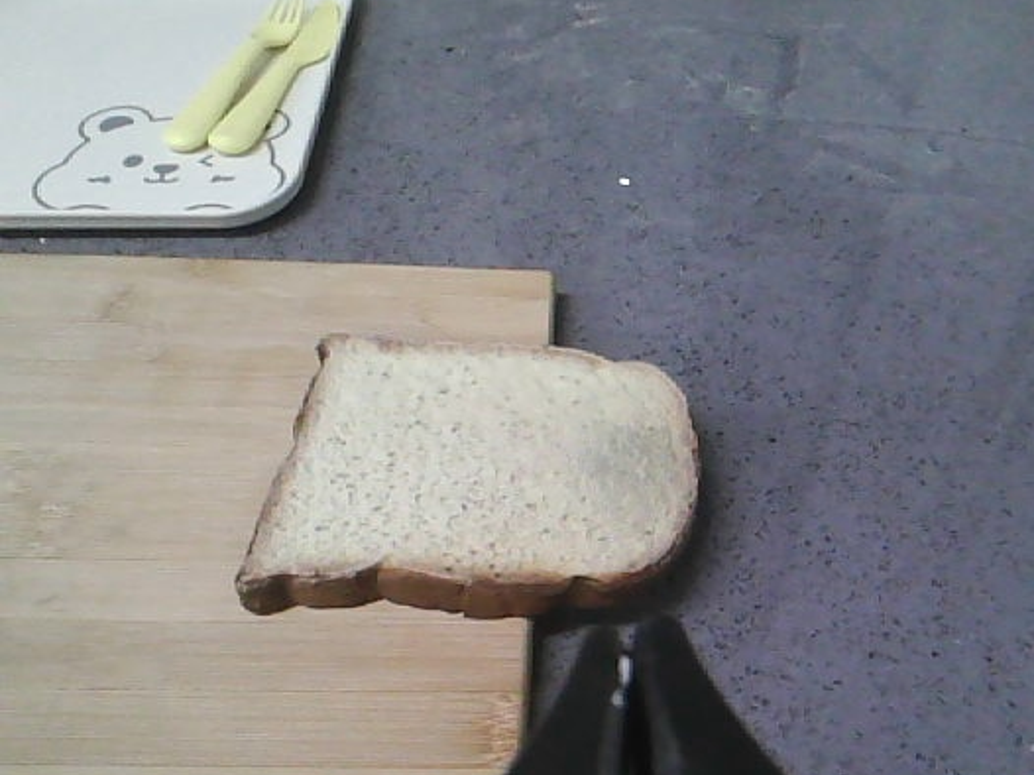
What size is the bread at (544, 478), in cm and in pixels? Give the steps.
Physical size ≈ 13.5 cm
Opposite edges: (278, 473), (696, 481)
Apparent size = √((696 − 278)² + (481 − 473)²) = 418 px
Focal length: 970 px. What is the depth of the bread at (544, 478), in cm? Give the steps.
Depth = focal length × physical size / apparent size = 970 × 13.5 / 418 = 31.3 cm
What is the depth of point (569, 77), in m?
0.55
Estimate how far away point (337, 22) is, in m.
0.56
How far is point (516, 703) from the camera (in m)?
0.28
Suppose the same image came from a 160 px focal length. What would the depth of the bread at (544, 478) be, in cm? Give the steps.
Depth = focal length × physical size / apparent size = 160 × 13.5 / 418 = 5.2 cm
